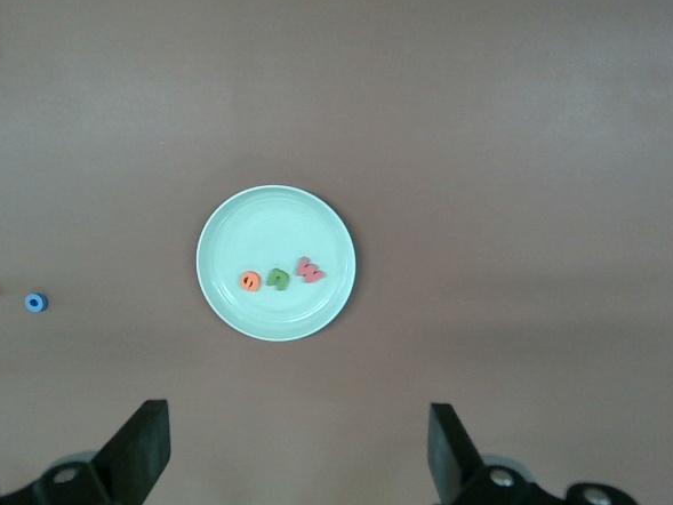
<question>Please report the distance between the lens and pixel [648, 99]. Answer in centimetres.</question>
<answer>52.9 cm</answer>
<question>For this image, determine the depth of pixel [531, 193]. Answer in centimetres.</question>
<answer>55.1 cm</answer>
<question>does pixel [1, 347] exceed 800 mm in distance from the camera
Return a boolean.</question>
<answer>false</answer>
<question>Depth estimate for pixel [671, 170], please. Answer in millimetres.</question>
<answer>543 mm</answer>
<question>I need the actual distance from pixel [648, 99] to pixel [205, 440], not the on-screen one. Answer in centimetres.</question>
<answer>72.6 cm</answer>
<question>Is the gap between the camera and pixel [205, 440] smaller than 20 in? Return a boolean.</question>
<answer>false</answer>
